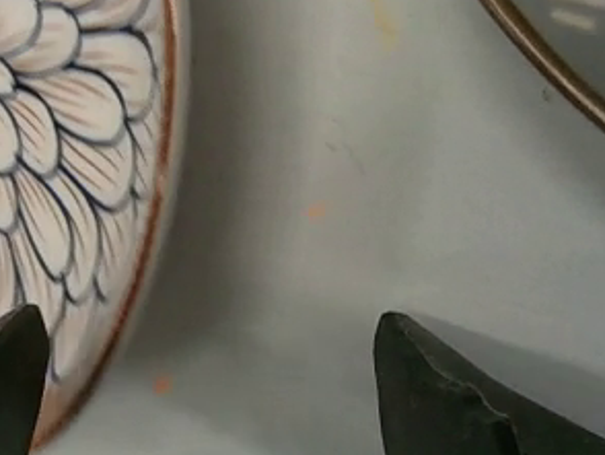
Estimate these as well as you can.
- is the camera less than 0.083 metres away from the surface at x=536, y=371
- Nope.
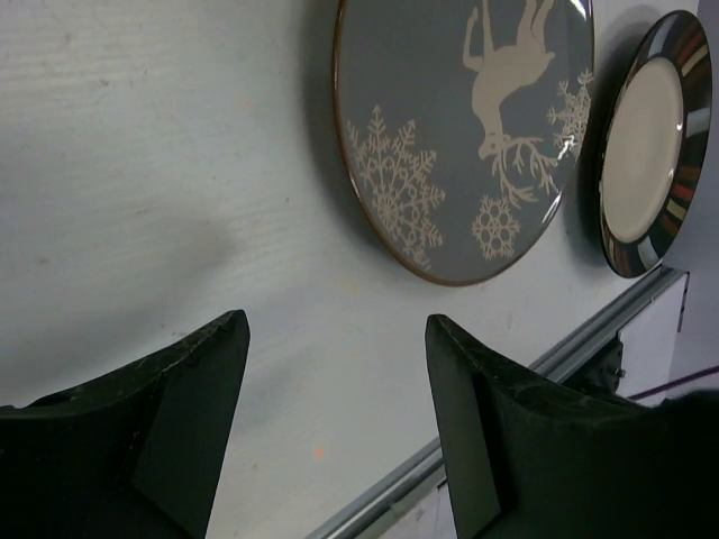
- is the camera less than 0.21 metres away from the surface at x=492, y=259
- Nope.
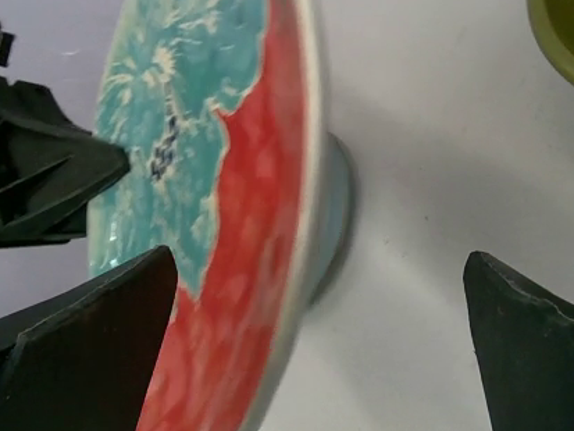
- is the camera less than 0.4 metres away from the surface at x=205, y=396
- Yep.
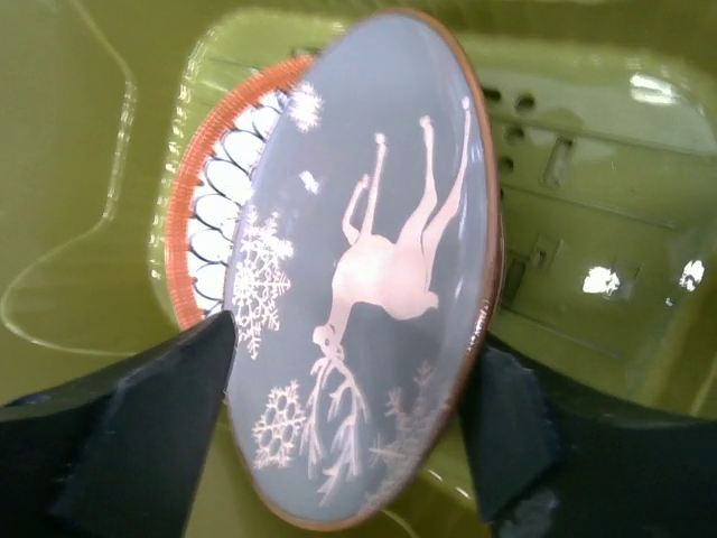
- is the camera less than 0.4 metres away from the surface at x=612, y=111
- Yep.
